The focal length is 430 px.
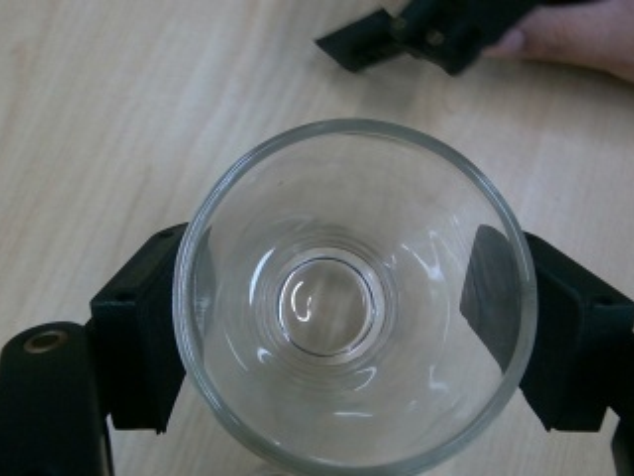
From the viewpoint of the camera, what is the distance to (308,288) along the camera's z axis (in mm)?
180

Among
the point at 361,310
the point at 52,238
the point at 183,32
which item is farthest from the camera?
the point at 183,32

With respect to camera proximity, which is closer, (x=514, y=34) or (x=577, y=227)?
(x=514, y=34)

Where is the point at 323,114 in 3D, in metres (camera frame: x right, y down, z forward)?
(0.003, -0.062, 0.216)

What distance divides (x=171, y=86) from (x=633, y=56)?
0.211 m

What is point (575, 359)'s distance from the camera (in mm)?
75

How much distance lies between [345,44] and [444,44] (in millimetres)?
48

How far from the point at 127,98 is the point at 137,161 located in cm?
3.6

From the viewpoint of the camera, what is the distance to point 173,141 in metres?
0.213

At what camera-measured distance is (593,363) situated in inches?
2.95

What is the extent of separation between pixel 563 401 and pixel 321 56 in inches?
7.66

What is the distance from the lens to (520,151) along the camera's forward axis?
0.700 ft

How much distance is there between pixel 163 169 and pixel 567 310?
18.5 cm

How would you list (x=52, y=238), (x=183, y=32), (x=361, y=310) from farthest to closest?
(x=183, y=32), (x=52, y=238), (x=361, y=310)

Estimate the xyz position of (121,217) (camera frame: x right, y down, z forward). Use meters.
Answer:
(-0.095, -0.010, 0.205)

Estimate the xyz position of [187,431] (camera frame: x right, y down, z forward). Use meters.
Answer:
(-0.057, 0.085, 0.187)

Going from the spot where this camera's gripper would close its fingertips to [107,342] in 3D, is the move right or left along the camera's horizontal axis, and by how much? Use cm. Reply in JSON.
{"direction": "left", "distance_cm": 4.1}

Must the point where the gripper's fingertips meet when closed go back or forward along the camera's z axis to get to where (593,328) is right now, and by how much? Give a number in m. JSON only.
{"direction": "back", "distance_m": 0.041}

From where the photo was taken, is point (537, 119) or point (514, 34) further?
point (537, 119)

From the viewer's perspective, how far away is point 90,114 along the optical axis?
0.706 feet

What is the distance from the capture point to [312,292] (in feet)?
0.593

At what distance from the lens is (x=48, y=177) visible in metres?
0.208

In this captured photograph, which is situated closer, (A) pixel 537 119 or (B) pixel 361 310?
(B) pixel 361 310

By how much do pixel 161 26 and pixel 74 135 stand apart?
7.4 centimetres

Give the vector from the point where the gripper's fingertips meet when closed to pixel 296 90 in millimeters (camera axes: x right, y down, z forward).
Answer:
(-16, -83, 105)

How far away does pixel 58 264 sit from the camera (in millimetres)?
200

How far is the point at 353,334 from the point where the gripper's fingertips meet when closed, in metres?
0.074
